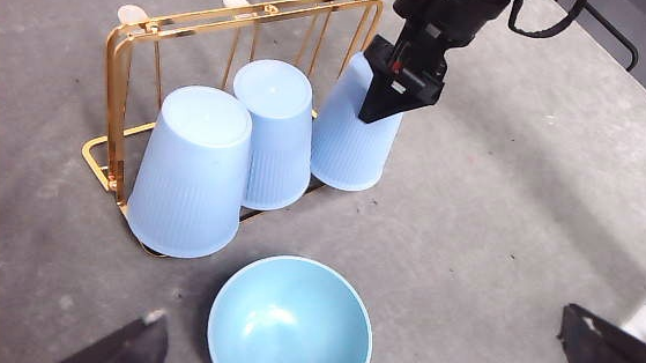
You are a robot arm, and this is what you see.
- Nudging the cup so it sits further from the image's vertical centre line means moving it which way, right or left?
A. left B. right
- A. left
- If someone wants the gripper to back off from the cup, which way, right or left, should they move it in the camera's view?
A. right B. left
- A. right
